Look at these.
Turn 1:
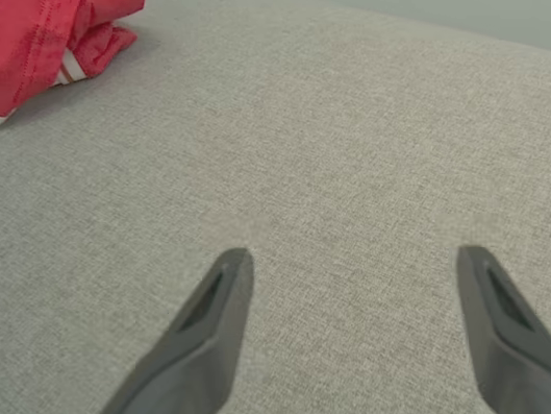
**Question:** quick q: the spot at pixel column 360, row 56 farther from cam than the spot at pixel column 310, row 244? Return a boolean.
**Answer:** True

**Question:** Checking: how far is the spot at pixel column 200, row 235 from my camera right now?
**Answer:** 26.4 cm

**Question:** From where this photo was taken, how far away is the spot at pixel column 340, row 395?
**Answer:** 19.5 cm

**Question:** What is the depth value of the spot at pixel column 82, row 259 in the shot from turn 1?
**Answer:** 26.8 cm

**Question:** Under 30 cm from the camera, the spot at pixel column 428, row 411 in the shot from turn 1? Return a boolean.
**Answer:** True

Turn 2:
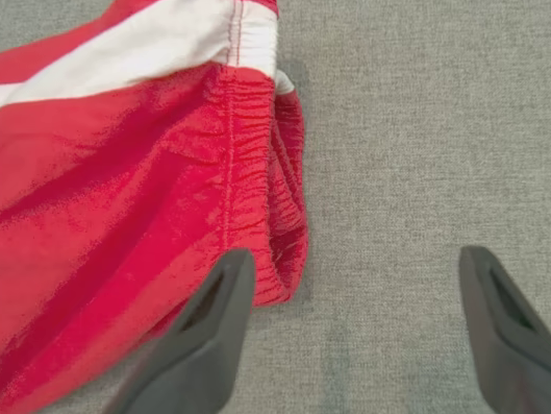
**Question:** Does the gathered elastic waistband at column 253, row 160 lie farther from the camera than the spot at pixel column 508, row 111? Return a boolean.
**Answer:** False

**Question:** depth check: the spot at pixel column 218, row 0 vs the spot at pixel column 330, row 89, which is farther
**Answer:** The spot at pixel column 330, row 89

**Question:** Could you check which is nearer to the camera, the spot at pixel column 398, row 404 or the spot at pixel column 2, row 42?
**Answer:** The spot at pixel column 398, row 404

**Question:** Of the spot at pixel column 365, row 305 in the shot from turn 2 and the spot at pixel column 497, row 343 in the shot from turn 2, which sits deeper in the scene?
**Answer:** The spot at pixel column 365, row 305 in the shot from turn 2

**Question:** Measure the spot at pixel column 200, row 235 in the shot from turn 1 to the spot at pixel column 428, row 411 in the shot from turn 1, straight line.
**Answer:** 13.8 cm

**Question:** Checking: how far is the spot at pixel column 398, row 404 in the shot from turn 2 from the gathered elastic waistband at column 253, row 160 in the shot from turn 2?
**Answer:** 11.2 cm

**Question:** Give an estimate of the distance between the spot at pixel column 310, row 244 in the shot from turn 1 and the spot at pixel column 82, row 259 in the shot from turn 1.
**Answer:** 11.5 cm

